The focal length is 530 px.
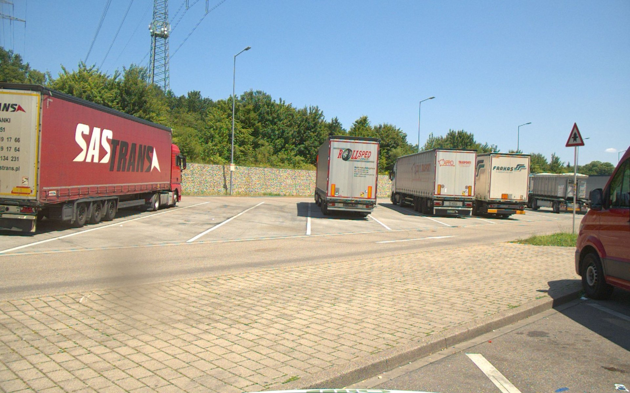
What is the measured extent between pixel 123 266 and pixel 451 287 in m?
6.22

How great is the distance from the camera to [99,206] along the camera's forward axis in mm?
19137

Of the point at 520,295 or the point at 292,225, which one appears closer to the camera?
the point at 520,295

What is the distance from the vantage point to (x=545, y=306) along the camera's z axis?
7.14 metres

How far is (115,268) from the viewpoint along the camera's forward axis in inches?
395

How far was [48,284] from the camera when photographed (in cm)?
804

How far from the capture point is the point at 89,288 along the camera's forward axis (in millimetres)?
7823

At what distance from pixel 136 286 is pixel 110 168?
1383 centimetres

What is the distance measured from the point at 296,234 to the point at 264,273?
1014 centimetres

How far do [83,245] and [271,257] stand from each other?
216 inches

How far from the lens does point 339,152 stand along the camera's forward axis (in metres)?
26.6

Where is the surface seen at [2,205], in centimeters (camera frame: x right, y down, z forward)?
(-979, 35, 1631)

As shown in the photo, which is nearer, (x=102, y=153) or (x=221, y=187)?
(x=102, y=153)

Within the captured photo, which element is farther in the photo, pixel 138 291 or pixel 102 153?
pixel 102 153

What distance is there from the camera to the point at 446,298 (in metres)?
7.26

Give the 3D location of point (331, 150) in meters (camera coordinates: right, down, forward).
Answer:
(0.55, -2.05, 26.68)

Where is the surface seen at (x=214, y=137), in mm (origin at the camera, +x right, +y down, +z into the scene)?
(-10425, -5275, 52009)

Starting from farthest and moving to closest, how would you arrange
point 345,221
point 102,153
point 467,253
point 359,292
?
point 345,221, point 102,153, point 467,253, point 359,292

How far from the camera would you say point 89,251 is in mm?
12915

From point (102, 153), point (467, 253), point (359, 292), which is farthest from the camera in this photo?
point (102, 153)

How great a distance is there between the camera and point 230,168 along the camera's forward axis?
48.7 meters

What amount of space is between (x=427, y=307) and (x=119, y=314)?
3598 millimetres

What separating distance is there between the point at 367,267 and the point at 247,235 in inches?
336
